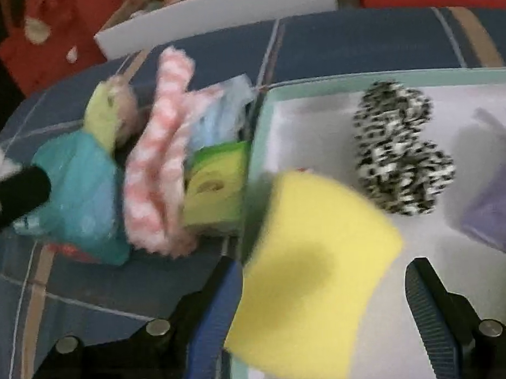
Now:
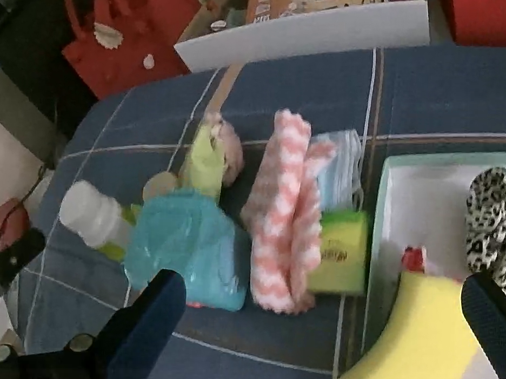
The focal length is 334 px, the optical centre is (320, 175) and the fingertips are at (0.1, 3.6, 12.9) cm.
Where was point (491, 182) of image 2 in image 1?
[382, 95]
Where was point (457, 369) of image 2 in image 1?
[355, 302]
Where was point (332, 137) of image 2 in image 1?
[222, 84]
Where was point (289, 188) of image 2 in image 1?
[164, 113]
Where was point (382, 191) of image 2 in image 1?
[264, 121]
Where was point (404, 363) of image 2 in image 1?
[282, 291]
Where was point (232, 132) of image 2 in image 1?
[130, 91]
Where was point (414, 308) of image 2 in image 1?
[282, 211]
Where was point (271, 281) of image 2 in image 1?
[142, 212]
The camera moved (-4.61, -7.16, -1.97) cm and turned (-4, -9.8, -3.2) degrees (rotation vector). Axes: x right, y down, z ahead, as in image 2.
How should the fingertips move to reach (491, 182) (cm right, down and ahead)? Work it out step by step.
Same point in image 1: (382, 95)
Lens distortion: significant, but it mostly cancels in the depth
Corrected for the turn = (382, 95) rotated by (4, 9.8, 3.2) degrees = (451, 71)
Disparity in y = 71 - 182 = -111 px
Pixels from centre = 71 - 175 = -104 px
Depth = (focal length * move down - pixels from centre * move ahead) / disparity = (334 * (-7.16) - (-104) * (-1.97)) / (-111) = (-2391.44 - 204.88) / (-111) = -2596.32 / (-111) = 23.4 cm
Right of the camera ~ 13.3 cm
Down from the camera ~ 0.6 cm
From the fingertips = (right, down, depth) - fingertips = (13.3, 0.6, 23.4) - (0.1, 3.6, 12.9) = (13.2, -3.0, 10.5) cm
Between the fingers? no
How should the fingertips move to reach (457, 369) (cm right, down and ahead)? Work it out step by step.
Same point in image 1: (355, 302)
Lens distortion: too large to triangulate
Depth by eye ~ 16.9 cm
Right of the camera ~ 8.5 cm
Down from the camera ~ 12.1 cm
From the fingertips = (right, down, depth) - fingertips = (8.5, 12.1, 16.9) - (0.1, 3.6, 12.9) = (8.4, 8.5, 4.0) cm
Between the fingers? no
